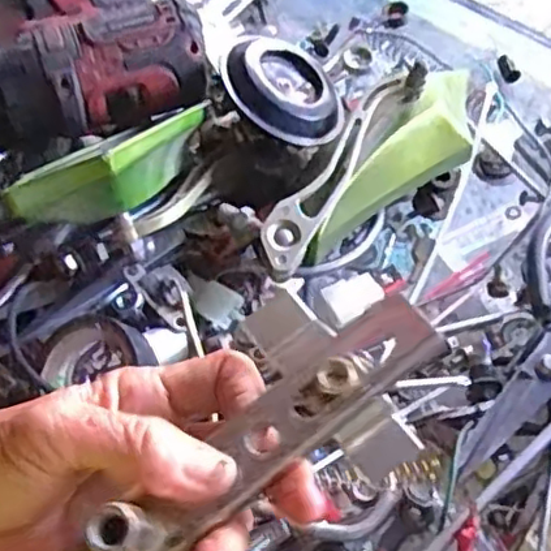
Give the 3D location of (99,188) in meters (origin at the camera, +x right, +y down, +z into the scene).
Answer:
(-0.070, -0.034, 0.307)

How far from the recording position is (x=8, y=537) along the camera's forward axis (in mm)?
248

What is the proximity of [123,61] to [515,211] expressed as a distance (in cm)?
22.0

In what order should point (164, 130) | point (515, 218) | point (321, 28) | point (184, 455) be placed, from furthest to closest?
point (321, 28)
point (515, 218)
point (164, 130)
point (184, 455)

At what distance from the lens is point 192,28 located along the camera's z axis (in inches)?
15.32

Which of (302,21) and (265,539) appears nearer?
(265,539)

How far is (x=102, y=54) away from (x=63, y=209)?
106mm

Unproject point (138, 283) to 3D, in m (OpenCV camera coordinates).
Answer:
(-0.064, 0.004, 0.358)

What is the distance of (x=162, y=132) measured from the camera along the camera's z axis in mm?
335

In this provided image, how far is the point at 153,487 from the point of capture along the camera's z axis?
8.87 inches

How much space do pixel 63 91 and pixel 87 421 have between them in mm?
203

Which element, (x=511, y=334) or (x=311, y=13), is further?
(x=311, y=13)

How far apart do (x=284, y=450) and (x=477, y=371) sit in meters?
0.152

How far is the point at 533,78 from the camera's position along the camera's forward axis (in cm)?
48.4

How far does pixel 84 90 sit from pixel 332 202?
13.2 centimetres

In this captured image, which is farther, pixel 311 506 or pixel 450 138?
pixel 450 138

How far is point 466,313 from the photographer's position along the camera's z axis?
38.9 cm

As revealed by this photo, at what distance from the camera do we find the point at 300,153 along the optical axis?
1.338 feet

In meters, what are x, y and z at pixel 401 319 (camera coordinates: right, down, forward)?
(0.040, 0.015, 0.248)

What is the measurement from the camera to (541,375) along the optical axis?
342 mm

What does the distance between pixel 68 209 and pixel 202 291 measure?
89 millimetres

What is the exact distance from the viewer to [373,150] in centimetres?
38.9

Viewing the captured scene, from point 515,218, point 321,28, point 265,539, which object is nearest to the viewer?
point 265,539
